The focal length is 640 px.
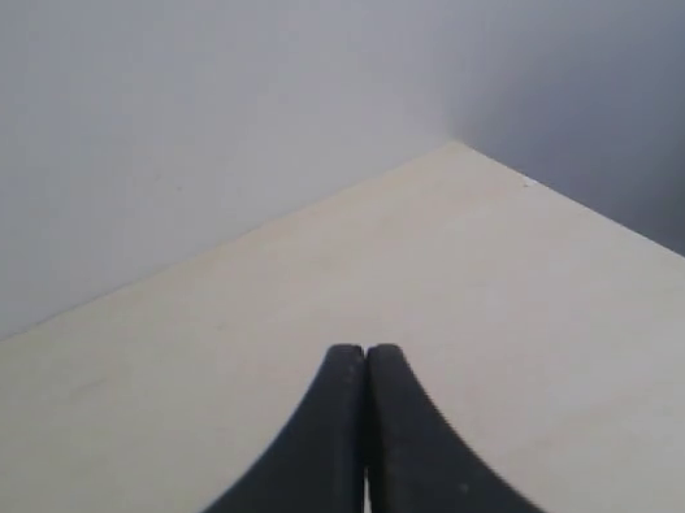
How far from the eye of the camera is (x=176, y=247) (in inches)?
27.22

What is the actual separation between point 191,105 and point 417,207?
0.822 ft

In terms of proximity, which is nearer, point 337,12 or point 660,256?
point 660,256

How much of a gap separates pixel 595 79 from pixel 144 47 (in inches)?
21.72

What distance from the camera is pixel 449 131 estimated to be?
75.5cm

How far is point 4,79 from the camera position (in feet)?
1.797

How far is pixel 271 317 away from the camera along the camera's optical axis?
0.582 m

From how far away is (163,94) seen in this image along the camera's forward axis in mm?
604

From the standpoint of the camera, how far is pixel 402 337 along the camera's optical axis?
1.692ft

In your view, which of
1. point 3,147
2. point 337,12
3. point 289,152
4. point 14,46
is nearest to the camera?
point 14,46

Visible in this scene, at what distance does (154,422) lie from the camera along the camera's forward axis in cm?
51.2

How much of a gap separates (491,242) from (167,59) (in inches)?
13.58

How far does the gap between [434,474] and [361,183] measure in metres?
0.676

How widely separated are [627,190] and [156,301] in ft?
2.213

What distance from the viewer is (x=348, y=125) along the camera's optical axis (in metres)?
0.698

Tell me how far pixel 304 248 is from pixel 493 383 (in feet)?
0.882

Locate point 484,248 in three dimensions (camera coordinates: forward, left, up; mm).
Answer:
(583, -130, 7)

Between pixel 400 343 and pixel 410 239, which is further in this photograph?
pixel 410 239

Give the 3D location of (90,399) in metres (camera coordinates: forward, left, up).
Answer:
(0.555, 0.211, -0.119)

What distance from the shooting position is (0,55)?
537 millimetres

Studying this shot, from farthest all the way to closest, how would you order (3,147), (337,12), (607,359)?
(337,12) > (3,147) > (607,359)

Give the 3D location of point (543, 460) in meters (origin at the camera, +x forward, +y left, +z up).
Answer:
(0.398, -0.123, -0.124)
